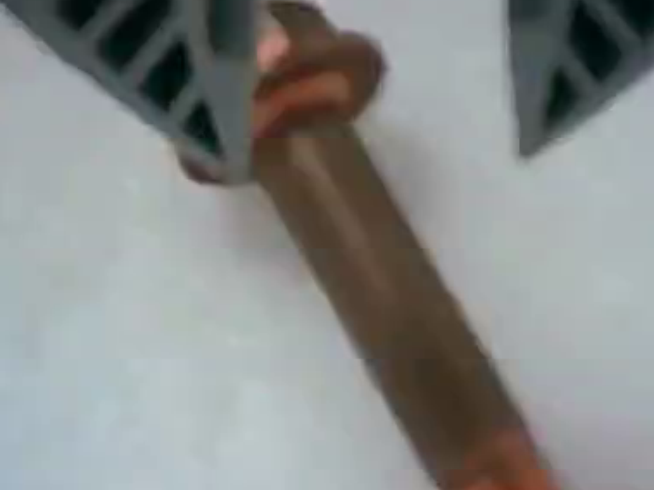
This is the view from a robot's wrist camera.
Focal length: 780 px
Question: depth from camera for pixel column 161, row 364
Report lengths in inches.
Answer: 6.6

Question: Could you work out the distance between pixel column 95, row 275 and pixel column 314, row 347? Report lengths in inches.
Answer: 1.9

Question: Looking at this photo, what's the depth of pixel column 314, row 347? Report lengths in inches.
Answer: 6.7

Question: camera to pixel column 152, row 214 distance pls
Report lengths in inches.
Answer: 6.1

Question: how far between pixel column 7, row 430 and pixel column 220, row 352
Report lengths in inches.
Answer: 2.1

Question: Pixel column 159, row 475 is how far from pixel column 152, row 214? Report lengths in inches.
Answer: 2.6

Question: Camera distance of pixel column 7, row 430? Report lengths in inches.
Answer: 6.7

